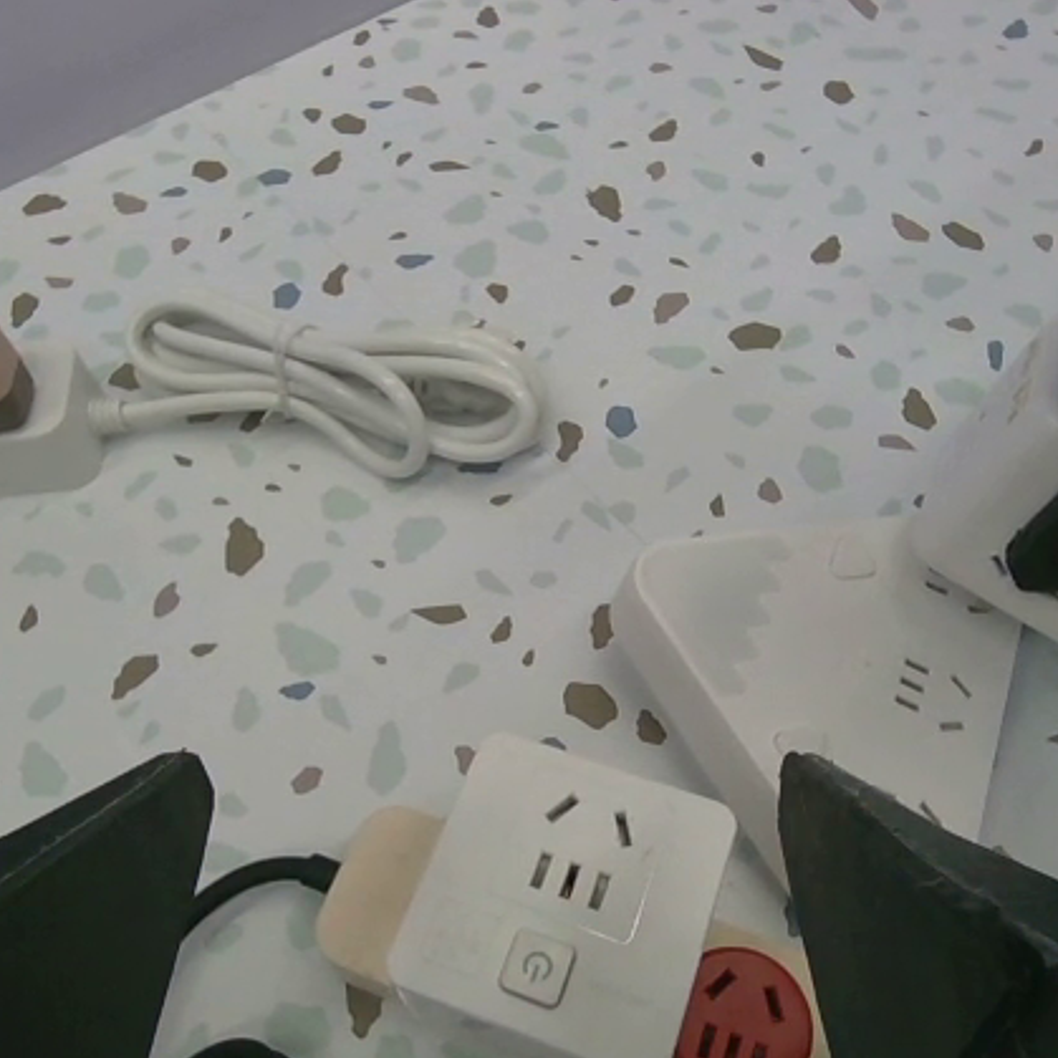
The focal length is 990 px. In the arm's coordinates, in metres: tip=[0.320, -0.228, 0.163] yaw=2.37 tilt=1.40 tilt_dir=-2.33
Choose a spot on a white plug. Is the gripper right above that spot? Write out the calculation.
White plug: pixel (554, 930)
Spot straight below the gripper: (518, 891)
Offset right in the image ~ 0.007 m
Offset up in the image ~ -0.007 m
Image right, in the arm's axes = (cos(yaw), sin(yaw)) = (cos(2.37), sin(2.37)) = (-0.717, 0.697)
Image up, in the arm's axes = (-sin(yaw), cos(yaw)) = (-0.697, -0.717)
Move = offset right * image right + offset up * image up = 0.007 * (-0.717, 0.697) + (-0.007) * (-0.697, -0.717) = (0.000, 0.010) m
Goal = tip + move = (0.320, -0.228) + (0.000, 0.010) = (0.320, -0.218) m
Distance to move = sqrt(0.000**2 + 0.010**2) = 0.010 m
Lined up (within 0.02 m)? 0.010 < 0.02, so yes
